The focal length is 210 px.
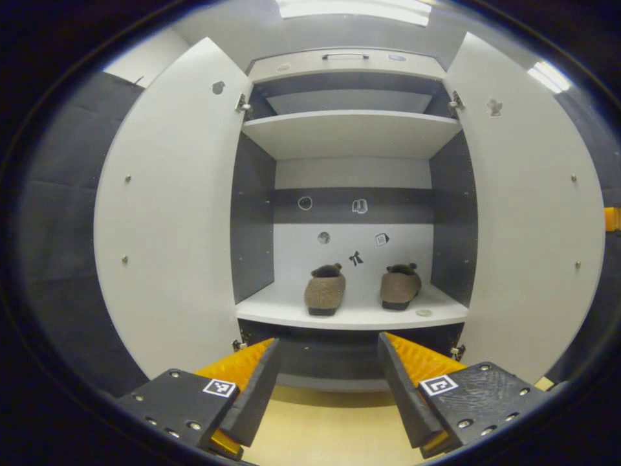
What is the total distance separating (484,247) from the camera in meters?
0.274

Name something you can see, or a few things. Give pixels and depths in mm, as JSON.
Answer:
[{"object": "cabinet", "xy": [350, 133], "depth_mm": 456}]

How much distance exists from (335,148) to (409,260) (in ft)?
1.458

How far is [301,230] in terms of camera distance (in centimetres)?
65.8

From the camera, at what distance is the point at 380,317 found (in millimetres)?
354

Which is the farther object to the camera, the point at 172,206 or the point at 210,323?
the point at 210,323

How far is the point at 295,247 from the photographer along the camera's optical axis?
2.178 feet

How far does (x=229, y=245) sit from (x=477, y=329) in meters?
0.509

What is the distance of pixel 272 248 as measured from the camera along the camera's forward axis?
66.9 cm

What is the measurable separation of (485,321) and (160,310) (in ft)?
1.624

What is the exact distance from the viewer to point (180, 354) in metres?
0.208

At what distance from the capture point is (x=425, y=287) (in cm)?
51.9

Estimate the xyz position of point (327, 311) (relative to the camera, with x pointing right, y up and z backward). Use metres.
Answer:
(0.032, -0.175, -0.379)

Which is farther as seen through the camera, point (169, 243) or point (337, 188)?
point (337, 188)

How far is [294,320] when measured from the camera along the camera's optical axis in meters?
0.363

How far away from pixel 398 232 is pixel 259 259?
42.4cm

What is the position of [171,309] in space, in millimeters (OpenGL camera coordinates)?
(-190, -115, -217)

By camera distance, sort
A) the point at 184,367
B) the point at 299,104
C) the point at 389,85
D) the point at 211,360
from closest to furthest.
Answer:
the point at 184,367
the point at 211,360
the point at 389,85
the point at 299,104
